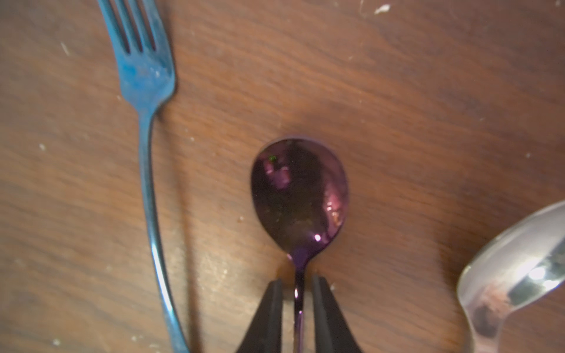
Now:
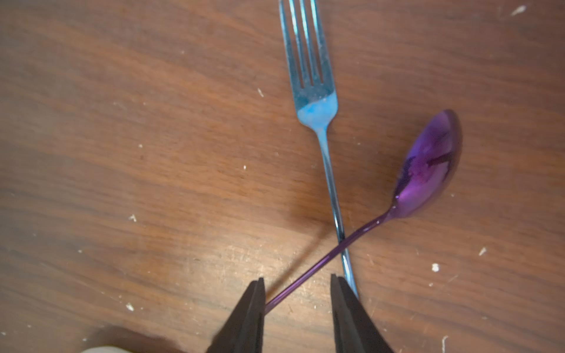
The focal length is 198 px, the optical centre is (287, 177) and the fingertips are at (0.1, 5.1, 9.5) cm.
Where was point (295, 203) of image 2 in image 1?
[110, 203]
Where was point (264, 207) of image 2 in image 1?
[69, 204]
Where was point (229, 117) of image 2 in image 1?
[19, 73]
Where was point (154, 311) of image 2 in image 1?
out of view
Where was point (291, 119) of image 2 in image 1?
[105, 92]
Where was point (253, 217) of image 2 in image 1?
[55, 216]
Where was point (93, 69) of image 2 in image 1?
out of view
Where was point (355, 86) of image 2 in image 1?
[190, 64]
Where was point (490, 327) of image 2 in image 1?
out of view
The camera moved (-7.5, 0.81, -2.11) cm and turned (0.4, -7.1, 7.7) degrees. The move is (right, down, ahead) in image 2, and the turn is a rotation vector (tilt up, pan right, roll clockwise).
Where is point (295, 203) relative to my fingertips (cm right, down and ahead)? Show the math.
Same point in image 1: (110, 203)
Lens distortion: small
Without the rotation = (110, 203) rotated by (-0.4, 7.1, -7.7) degrees = (154, 222)
Disparity in x = 154 − 295 = -141 px
Pixels from centre = 154 − 287 = -133 px
Depth = (focal length × move right − pixels from centre × move ahead) / disparity = (198 × (-7.5) − (-133) × (-2.11)) / (-141) = (-1485 − 280.63) / (-141) = -1765.63 / (-141) = 12.5 cm
Right of the camera = (x − centre x) × depth / focal length = (295 − 287) × 12.5 / 198 = 0.5 cm
Down from the camera = (y − centre y) × depth / focal length = (203 − 177) × 12.5 / 198 = 1.6 cm
From the fingertips = (right, down, depth) − fingertips = (0.5, 1.6, 12.5) − (0.1, 5.1, 9.5) = (0.4, -3.5, 3.0) cm
Between the fingers? no
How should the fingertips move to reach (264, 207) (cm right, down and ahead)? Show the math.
Same point in image 1: (69, 204)
Lens distortion: small
Without the rotation = (69, 204) rotated by (-0.4, 7.1, -7.7) degrees = (121, 227)
Disparity in x = 121 − 264 = -143 px
Pixels from centre = 121 − 287 = -166 px
Depth = (focal length × move right − pixels from centre × move ahead) / disparity = (198 × (-7.5) − (-166) × (-2.11)) / (-143) = (-1485 − 350.26) / (-143) = -1835.26 / (-143) = 12.8 cm
Right of the camera = (x − centre x) × depth / focal length = (264 − 287) × 12.8 / 198 = -1.5 cm
Down from the camera = (y − centre y) × depth / focal length = (207 − 177) × 12.8 / 198 = 1.9 cm
From the fingertips = (right, down, depth) − fingertips = (-1.5, 1.9, 12.8) − (0.1, 5.1, 9.5) = (-1.6, -3.2, 3.3) cm
Between the fingers? no
